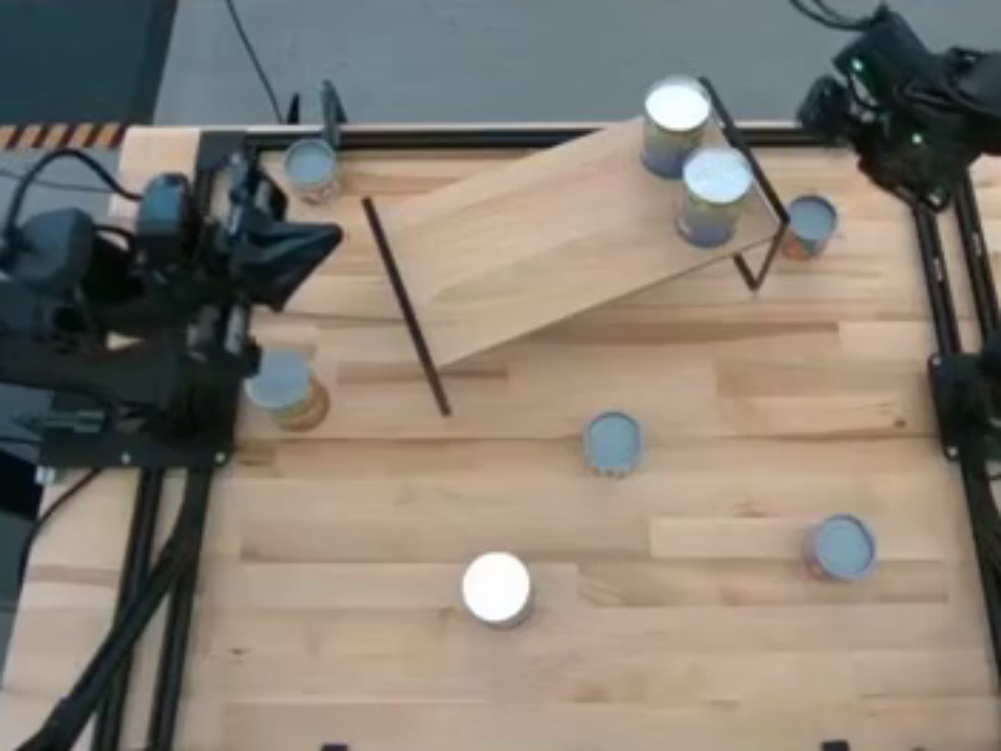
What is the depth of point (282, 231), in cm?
68.2
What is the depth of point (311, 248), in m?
0.67
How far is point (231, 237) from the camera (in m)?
0.69
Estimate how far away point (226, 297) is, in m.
0.67
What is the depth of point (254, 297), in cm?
66.9
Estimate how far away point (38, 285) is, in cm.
63.1
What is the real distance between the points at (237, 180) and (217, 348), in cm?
15.5
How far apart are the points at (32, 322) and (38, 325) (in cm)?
0.7
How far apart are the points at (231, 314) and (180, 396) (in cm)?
31.4
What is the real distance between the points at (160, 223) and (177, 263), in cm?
3.6
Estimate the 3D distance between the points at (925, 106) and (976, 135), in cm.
4.7
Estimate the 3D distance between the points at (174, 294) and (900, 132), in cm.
63.5
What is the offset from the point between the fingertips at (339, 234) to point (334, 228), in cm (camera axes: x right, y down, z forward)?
-0.4, -0.4, -0.2
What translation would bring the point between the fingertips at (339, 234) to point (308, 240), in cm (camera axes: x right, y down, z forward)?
-2.2, 0.4, -0.5
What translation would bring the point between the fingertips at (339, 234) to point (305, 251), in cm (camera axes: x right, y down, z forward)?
-2.4, 1.3, -0.5
